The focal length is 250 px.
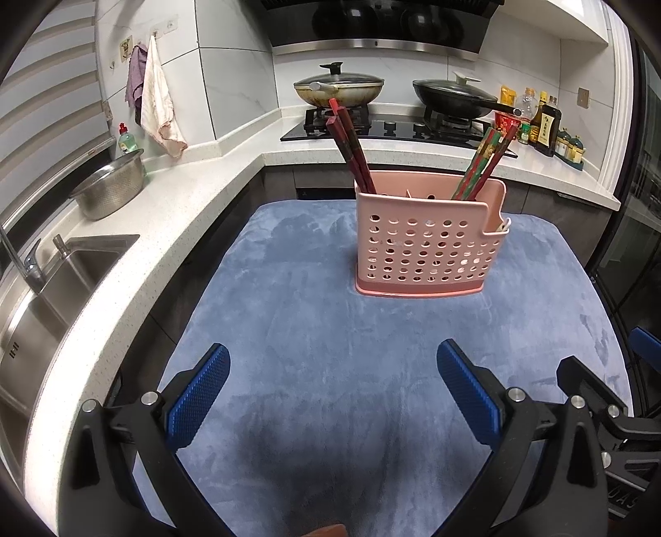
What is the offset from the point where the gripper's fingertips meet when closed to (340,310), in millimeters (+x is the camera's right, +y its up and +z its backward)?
(12, -19, -187)

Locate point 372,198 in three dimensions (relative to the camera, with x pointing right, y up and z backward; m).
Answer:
(0.039, 0.066, -0.231)

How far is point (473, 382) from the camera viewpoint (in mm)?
74

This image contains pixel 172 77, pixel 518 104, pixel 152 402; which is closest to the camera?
pixel 152 402

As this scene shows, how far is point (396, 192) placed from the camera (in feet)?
0.939

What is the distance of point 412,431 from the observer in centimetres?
20.3

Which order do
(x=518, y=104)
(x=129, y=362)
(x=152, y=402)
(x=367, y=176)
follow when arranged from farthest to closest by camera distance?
(x=518, y=104), (x=129, y=362), (x=367, y=176), (x=152, y=402)

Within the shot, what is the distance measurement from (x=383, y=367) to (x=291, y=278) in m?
0.180

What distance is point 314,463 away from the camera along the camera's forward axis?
18.9 centimetres

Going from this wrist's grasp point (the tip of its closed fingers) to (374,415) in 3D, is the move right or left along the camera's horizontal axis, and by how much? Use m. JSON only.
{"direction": "right", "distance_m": 0.044}

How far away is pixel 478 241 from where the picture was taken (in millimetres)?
253

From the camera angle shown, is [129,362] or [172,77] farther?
[172,77]

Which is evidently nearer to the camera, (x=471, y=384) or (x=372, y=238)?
(x=471, y=384)

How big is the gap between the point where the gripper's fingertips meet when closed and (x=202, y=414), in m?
0.076

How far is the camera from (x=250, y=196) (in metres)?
0.611

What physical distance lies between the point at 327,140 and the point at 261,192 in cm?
24.2

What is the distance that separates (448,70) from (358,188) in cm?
109.9

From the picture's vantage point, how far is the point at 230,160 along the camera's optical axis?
2.017 feet

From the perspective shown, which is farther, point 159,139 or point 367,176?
point 159,139

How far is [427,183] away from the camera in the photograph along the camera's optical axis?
275mm

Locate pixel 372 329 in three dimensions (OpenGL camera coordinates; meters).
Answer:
(0.049, -0.074, -0.294)

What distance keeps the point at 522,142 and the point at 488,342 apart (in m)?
1.053

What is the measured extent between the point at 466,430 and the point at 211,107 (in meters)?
0.871

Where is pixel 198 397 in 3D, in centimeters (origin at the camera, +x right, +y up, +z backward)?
(-5.0, -4.9, -7.7)

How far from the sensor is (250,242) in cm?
42.4

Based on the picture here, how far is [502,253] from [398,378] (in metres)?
0.292

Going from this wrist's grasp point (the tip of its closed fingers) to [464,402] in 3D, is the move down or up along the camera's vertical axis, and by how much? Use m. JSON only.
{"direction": "down", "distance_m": 0.017}
